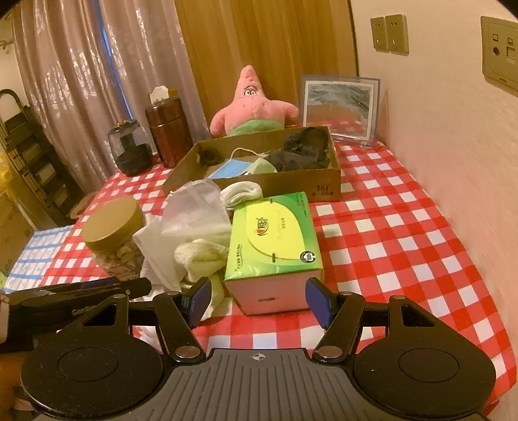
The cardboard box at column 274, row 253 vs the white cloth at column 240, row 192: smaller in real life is the white cloth.
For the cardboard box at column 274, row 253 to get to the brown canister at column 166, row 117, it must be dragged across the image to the left.
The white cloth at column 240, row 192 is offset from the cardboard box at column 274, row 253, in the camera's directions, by 0.040 metres to the left, 0.071 metres up and 0.073 metres forward.
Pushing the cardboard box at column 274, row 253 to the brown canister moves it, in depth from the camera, farther
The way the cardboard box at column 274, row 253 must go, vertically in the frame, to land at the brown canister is up.
